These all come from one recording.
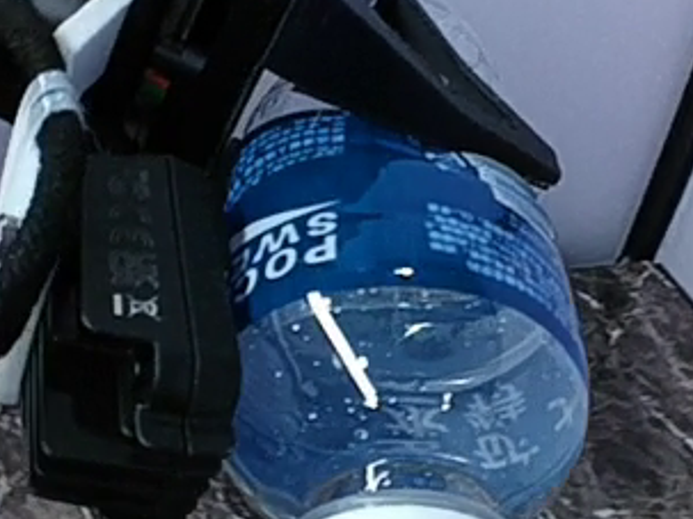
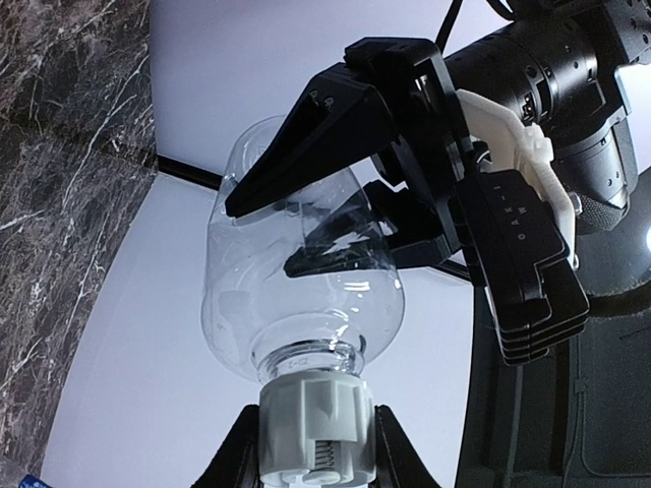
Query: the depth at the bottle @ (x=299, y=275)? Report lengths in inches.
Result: 4.2
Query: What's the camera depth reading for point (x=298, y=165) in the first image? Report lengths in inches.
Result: 5.3
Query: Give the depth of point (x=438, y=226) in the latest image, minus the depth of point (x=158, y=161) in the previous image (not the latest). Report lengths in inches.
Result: 1.1
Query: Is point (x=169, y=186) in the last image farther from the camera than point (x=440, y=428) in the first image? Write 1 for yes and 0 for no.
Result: 1
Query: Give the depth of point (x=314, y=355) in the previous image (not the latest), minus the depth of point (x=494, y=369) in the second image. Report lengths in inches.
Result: -97.7
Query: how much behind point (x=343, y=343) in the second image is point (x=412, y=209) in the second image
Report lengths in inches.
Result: 2.4
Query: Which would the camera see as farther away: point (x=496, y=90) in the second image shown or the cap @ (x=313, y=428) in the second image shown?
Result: point (x=496, y=90) in the second image shown
